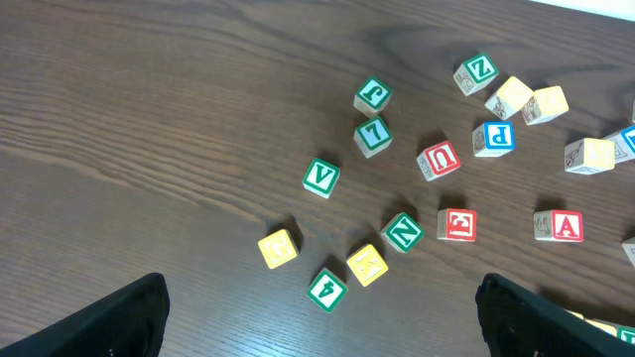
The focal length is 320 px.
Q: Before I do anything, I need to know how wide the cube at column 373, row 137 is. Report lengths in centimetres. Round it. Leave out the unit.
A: 4
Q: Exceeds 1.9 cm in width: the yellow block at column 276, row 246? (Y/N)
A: Y
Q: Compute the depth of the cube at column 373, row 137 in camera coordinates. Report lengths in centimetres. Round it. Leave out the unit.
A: 34
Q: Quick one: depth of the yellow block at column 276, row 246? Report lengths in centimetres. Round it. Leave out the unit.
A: 32
